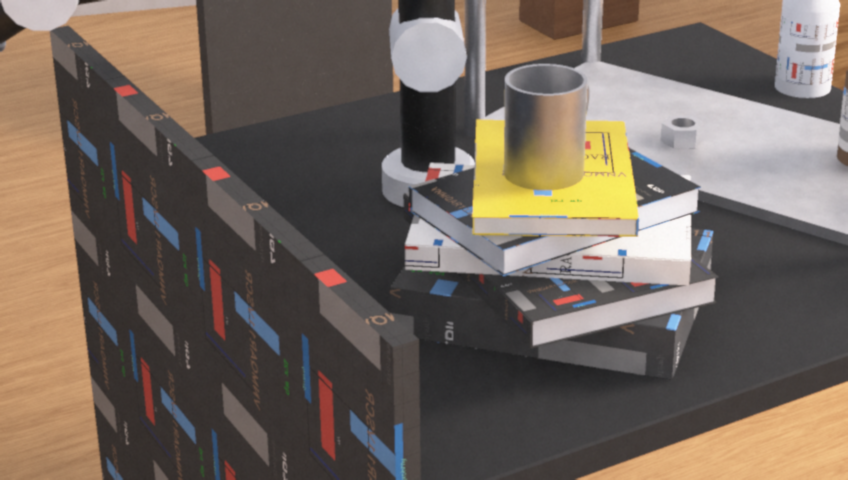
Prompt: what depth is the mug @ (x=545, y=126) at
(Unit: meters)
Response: 1.4 metres.

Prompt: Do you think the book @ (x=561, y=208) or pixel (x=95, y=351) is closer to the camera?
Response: The book @ (x=561, y=208).

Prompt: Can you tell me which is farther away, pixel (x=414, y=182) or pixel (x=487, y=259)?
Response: Pixel (x=414, y=182).

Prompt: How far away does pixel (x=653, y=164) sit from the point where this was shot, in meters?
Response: 1.5 metres.

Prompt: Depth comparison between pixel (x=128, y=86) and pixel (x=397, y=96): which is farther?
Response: Pixel (x=397, y=96).

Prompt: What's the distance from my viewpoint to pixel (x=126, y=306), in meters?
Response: 1.7 metres.

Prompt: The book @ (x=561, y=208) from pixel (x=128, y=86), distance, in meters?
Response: 0.4 metres.

